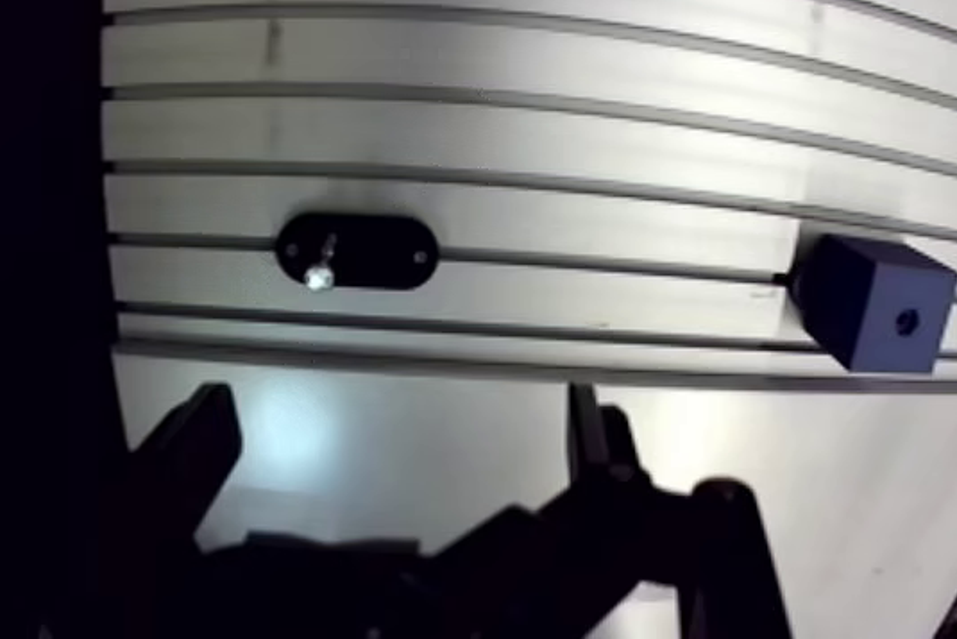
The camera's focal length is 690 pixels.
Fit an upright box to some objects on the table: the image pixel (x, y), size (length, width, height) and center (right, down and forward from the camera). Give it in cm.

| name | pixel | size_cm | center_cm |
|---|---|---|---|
| dark blue block | [875, 306] | [9.4, 7.8, 6.7] | [26.3, -1.6, 40.9] |

